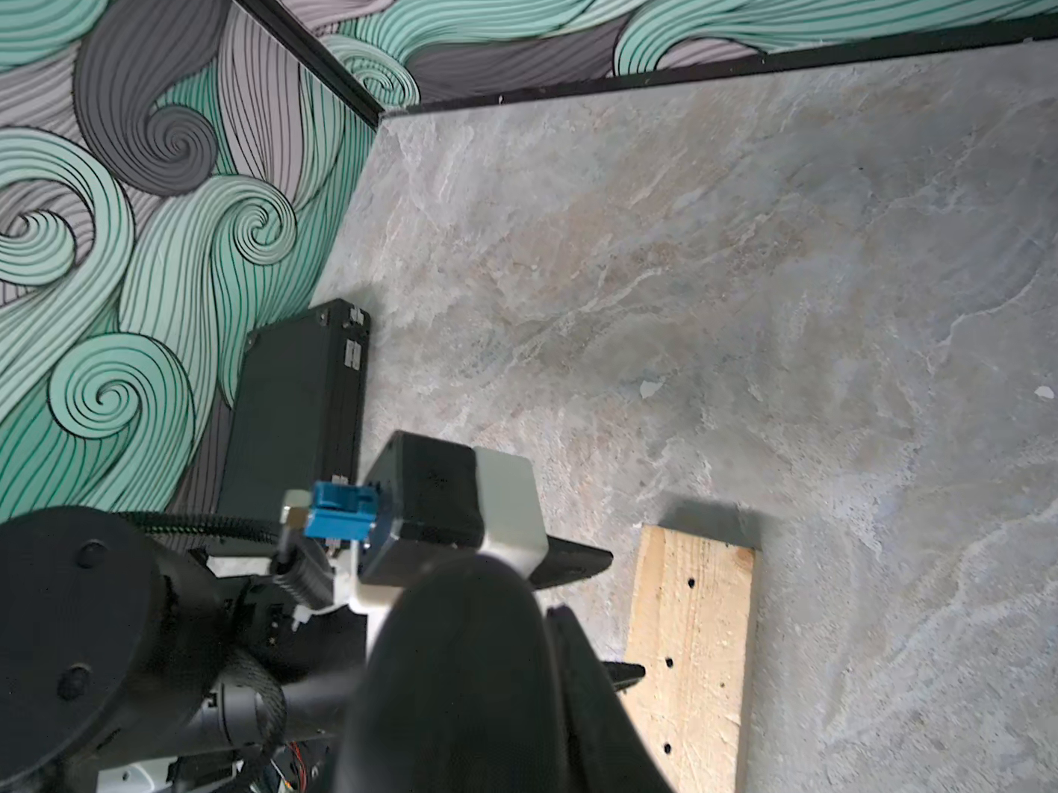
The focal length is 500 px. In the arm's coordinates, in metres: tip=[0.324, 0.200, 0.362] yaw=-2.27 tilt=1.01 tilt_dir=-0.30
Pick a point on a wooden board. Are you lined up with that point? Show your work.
Wooden board: at (694, 572)
Spot straight below the gripper: (724, 610)
Offset right in the image: about -0.016 m
Offset up in the image: about 0.023 m
Image right, in the arm's axes = (cos(yaw), sin(yaw)) = (cos(-2.27), sin(-2.27)) = (-0.644, -0.765)
Image up, in the arm's axes = (-sin(yaw), cos(yaw)) = (0.765, -0.644)
Move = offset right * image right + offset up * image up = -0.016 * (-0.644, -0.765) + 0.023 * (0.765, -0.644) = (0.028, -0.003) m
Target = tip + move = (0.324, 0.200) + (0.028, -0.003) = (0.352, 0.197) m
Length of the move = sqrt(0.028^2 + (-0.003)^2) = 0.028 m
Lined up (within 0.02 m)? 0.028 >= 0.02, so no
